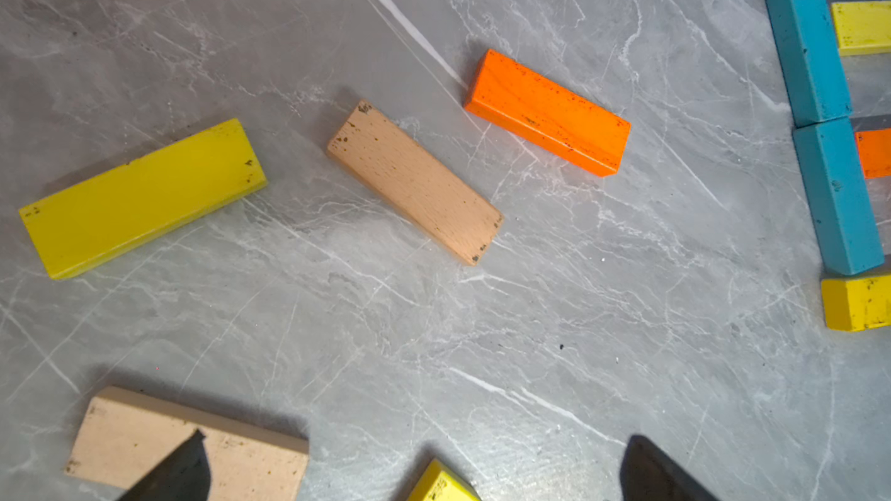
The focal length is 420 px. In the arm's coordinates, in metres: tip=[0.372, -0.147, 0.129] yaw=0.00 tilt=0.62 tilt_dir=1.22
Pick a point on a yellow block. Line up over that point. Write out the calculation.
Yellow block: pixel (94, 221)
Spot straight below the gripper: (364, 358)
Offset right in the image ~ -0.111 m
Offset up in the image ~ 0.059 m
Image right, in the arm's axes = (cos(yaw), sin(yaw)) = (cos(0.00), sin(0.00)) = (1.000, 0.000)
Image up, in the arm's axes = (-sin(yaw), cos(yaw)) = (0.000, 1.000)
Move = offset right * image right + offset up * image up = -0.111 * (1.000, 0.000) + 0.059 * (0.000, 1.000) = (-0.111, 0.059) m
New position = tip + move = (0.372, -0.147) + (-0.111, 0.059) = (0.261, -0.088) m
Distance to move = sqrt((-0.111)**2 + 0.059**2) = 0.126 m
Lined up before the move (within 0.02 m)? 0.126 >= 0.02, so no
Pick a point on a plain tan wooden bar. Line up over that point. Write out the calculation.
Plain tan wooden bar: pixel (135, 428)
Spot straight below the gripper: (364, 358)
Offset right in the image ~ -0.093 m
Offset up in the image ~ -0.018 m
Image right, in the arm's axes = (cos(yaw), sin(yaw)) = (cos(0.00), sin(0.00)) = (1.000, 0.000)
Image up, in the arm's axes = (-sin(yaw), cos(yaw)) = (0.000, 1.000)
Move = offset right * image right + offset up * image up = -0.093 * (1.000, 0.000) + (-0.018) * (0.000, 1.000) = (-0.093, -0.018) m
New position = tip + move = (0.372, -0.147) + (-0.093, -0.018) = (0.279, -0.165) m
Distance to move = sqrt((-0.093)**2 + (-0.018)**2) = 0.095 m
Lined up before the move (within 0.02 m)? 0.095 >= 0.02, so no
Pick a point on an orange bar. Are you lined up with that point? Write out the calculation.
Orange bar: pixel (517, 97)
Spot straight below the gripper: (364, 358)
Offset right in the image ~ 0.075 m
Offset up in the image ~ 0.122 m
Image right, in the arm's axes = (cos(yaw), sin(yaw)) = (cos(0.00), sin(0.00)) = (1.000, 0.000)
Image up, in the arm's axes = (-sin(yaw), cos(yaw)) = (0.000, 1.000)
Move = offset right * image right + offset up * image up = 0.075 * (1.000, 0.000) + 0.122 * (0.000, 1.000) = (0.075, 0.122) m
New position = tip + move = (0.372, -0.147) + (0.075, 0.122) = (0.447, -0.025) m
Distance to move = sqrt(0.075**2 + 0.122**2) = 0.143 m
Lined up (within 0.02 m)? 0.143 >= 0.02, so no
